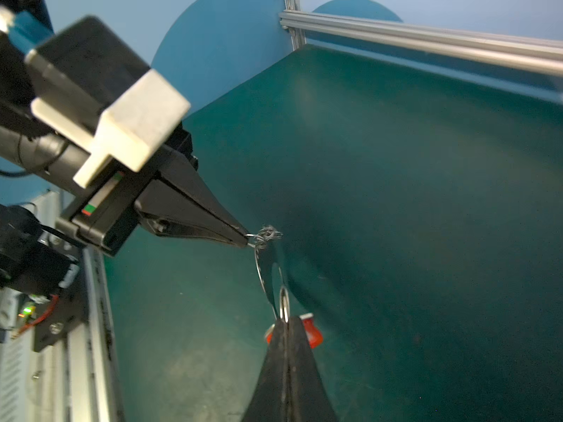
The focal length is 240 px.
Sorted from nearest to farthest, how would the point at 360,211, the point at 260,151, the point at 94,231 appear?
1. the point at 94,231
2. the point at 360,211
3. the point at 260,151

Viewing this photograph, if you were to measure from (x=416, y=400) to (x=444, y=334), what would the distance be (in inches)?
2.51

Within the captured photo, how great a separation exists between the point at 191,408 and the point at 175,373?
0.134 feet

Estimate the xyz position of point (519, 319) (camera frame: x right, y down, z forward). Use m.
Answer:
(0.232, 0.099, 0.234)

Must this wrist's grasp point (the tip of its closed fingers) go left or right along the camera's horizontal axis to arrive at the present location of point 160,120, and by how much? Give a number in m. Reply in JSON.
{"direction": "left", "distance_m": 0.050}

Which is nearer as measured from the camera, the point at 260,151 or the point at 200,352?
the point at 200,352

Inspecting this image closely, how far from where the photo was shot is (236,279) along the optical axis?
1.095 ft

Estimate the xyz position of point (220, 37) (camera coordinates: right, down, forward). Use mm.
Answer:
(-166, -440, 612)

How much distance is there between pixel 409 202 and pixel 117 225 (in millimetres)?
337

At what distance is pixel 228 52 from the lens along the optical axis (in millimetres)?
639

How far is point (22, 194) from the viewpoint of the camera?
572 mm

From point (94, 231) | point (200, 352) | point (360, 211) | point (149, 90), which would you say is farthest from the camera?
point (360, 211)

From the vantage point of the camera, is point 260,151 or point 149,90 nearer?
point 149,90

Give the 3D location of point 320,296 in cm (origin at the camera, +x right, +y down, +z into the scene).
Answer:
(4.8, 9.5, 29.3)

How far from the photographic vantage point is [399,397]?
228mm

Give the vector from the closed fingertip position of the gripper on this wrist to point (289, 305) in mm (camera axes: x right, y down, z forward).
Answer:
(10, 63, 199)

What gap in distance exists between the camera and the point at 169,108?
0.10 m

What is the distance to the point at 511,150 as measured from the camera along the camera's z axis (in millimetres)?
336

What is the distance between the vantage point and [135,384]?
11.57 inches

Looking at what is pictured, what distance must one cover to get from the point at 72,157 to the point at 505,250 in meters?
0.42

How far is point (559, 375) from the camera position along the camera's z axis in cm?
20.9

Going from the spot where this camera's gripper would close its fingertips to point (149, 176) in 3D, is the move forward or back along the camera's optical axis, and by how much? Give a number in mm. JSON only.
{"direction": "forward", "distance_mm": 55}

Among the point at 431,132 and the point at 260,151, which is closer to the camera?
the point at 431,132

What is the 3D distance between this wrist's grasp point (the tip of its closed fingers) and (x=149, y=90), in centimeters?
10.3

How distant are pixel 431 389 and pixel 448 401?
0.043 ft

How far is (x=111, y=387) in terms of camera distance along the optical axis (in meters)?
0.30

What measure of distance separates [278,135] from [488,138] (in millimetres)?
359
